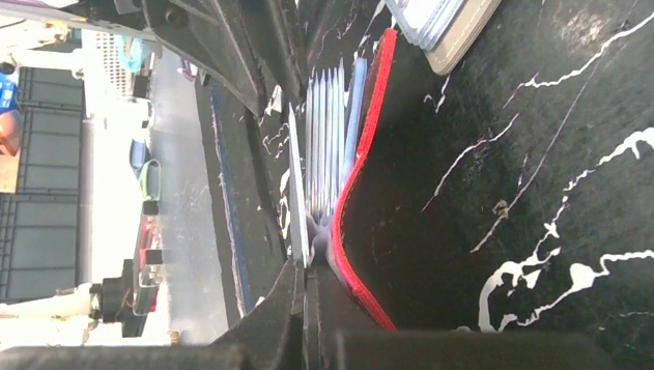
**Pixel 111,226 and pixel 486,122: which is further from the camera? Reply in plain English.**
My answer is pixel 111,226.

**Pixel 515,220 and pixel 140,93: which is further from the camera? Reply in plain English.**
My answer is pixel 140,93.

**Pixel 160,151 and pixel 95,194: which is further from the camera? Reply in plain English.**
My answer is pixel 95,194.

